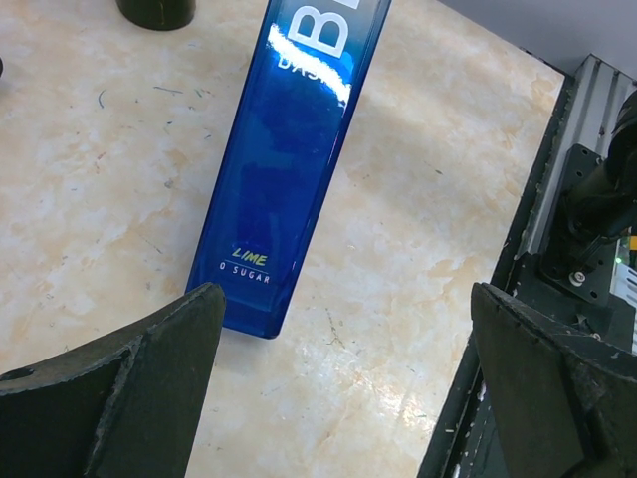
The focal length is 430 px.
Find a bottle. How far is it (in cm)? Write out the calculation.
Location: (318, 34)
Edges: (229, 137), (332, 171)
Span in the image = sqrt((332 - 229)**2 + (171 - 137)**2) = 108 px
Actual span ~ 5.8 cm
Distance = focal length * actual span / span in the image = 430 * 5.8 / 108 = 23.1 cm
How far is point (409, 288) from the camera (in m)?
0.35
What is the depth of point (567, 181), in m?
0.45
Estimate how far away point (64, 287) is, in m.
0.28
